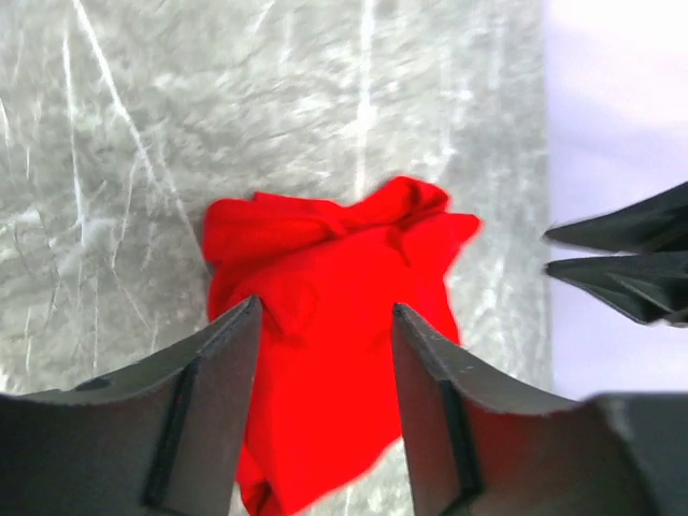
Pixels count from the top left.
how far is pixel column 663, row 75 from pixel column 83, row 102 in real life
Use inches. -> 23.9 in
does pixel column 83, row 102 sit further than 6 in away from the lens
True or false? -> True
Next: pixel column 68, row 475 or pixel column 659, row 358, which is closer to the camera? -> Pixel column 68, row 475
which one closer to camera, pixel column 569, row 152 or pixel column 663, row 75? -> Pixel column 663, row 75
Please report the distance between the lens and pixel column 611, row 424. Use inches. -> 1.3 in
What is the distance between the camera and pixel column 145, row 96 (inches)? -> 8.7 in
